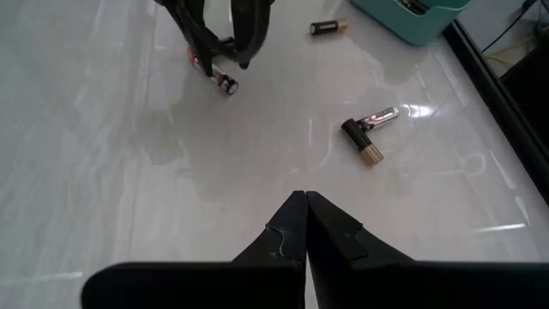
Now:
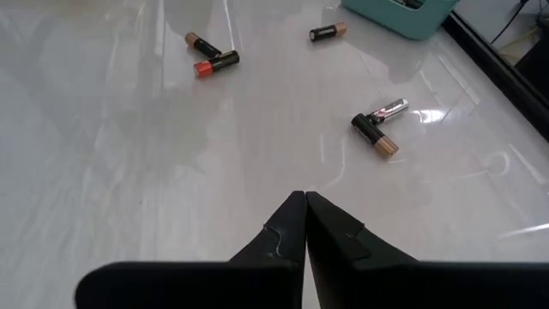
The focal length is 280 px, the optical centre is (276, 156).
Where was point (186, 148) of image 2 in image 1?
[173, 138]
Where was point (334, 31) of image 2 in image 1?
[335, 26]
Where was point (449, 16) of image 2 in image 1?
[450, 25]
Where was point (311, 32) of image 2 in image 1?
[312, 25]
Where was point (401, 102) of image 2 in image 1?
[392, 111]
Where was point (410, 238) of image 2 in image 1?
hidden
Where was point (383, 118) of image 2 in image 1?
[372, 126]
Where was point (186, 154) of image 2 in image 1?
[172, 144]
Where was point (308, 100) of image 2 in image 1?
[301, 98]
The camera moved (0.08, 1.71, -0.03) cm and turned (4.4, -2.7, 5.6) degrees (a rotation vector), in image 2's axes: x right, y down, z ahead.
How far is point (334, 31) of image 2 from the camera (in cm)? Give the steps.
Same point in image 1: (335, 26)
Lens distortion: small
Corrected for the turn = (335, 26) rotated by (-4.4, 2.7, -5.6) degrees = (335, 45)
Disparity in y = 45 − 31 = 14 px
Pixels from centre = 45 − 156 = -111 px
Depth = (focal length × move down − pixels from centre × move ahead) ÷ disparity = (280 × 1.71 − (-111) × (-0.03)) ÷ 14 = (478.8 − 3.33) ÷ 14 = 475.47 ÷ 14 = 34.0 cm
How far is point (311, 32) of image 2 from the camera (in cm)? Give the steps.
Same point in image 1: (312, 25)
Lens distortion: small
Corrected for the turn = (312, 25) rotated by (-4.4, 2.7, -5.6) degrees = (312, 46)
Disparity in y = 46 − 32 = 14 px
Pixels from centre = 46 − 156 = -110 px
Depth = (focal length × move down − pixels from centre × move ahead) ÷ disparity = (280 × 1.71 − (-110) × (-0.03)) ÷ 14 = (478.8 − 3.3) ÷ 14 = 475.5 ÷ 14 = 34.0 cm
